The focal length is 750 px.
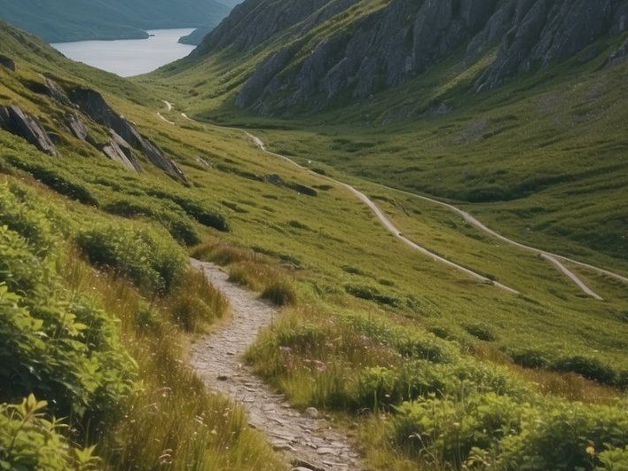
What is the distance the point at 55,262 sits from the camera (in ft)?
36.9

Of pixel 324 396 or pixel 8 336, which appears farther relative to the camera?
pixel 324 396

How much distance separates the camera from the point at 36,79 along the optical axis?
68.1 metres

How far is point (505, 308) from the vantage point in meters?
50.3

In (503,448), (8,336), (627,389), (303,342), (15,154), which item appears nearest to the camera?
(8,336)

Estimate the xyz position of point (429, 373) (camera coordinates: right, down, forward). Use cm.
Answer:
(178, 215, 1217)

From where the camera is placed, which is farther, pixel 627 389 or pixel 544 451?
pixel 627 389

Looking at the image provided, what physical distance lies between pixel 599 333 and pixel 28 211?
1692 inches

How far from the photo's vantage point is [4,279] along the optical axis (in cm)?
814

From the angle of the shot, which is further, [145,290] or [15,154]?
[15,154]

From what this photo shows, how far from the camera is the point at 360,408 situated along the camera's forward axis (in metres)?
11.5

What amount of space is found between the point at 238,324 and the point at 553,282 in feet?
190

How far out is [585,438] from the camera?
7.81 metres

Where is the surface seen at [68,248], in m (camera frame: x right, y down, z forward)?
(-4.83, 0.27, 14.50)

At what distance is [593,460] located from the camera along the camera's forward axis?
7667 millimetres

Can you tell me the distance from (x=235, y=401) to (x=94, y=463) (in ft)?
11.1

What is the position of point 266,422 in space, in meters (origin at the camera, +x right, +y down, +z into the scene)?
(-0.68, 2.61, 10.68)

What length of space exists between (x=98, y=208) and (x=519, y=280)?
1784 inches

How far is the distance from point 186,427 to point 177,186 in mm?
51295

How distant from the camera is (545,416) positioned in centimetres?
859

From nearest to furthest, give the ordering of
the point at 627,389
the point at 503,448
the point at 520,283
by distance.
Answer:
the point at 503,448, the point at 627,389, the point at 520,283

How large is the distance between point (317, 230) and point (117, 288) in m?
48.3

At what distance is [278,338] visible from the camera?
48.4 feet
